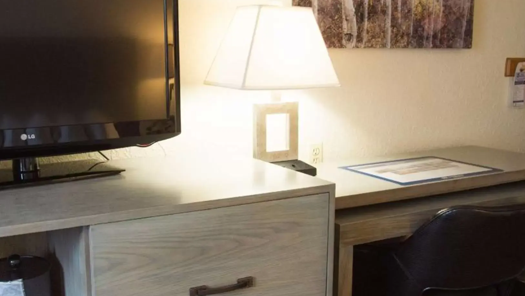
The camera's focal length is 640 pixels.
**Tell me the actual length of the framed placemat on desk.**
Approximately 0.54 m.

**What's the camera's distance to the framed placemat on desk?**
The framed placemat on desk sits about 2.18 m away.

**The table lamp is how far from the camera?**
Roughly 1.88 m from the viewpoint.

